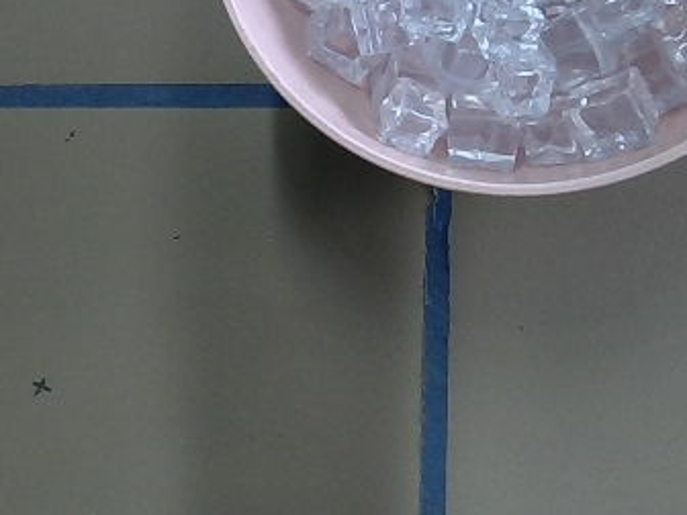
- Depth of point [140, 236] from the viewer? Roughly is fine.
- 0.41 m
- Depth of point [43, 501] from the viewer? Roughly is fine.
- 0.41 m
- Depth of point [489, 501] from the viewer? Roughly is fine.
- 0.38 m
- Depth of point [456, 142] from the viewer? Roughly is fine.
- 0.33 m
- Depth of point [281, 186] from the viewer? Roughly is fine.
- 0.40 m
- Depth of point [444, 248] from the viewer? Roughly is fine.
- 0.39 m
